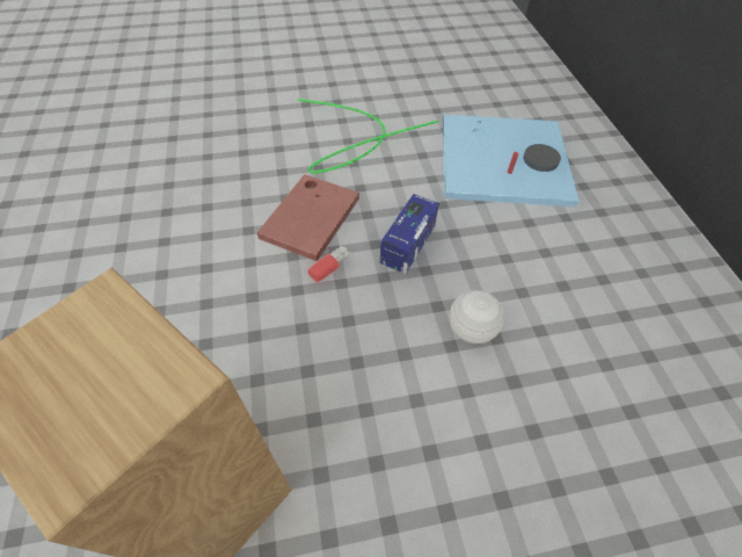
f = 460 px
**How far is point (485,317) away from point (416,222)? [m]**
0.11

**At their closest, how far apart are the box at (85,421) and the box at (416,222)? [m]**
0.19

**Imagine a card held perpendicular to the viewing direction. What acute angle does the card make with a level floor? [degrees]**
36

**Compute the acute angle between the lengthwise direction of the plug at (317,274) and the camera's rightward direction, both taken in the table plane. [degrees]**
45

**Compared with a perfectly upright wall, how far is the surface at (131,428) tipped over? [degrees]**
90

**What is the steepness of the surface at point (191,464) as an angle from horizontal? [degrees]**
90

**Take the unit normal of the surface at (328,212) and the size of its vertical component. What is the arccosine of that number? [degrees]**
0

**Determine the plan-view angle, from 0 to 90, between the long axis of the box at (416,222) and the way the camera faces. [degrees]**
26

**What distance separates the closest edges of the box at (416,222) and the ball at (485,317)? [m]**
0.06

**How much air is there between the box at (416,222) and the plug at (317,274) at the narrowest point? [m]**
0.03

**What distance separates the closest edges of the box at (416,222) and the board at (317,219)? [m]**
0.05

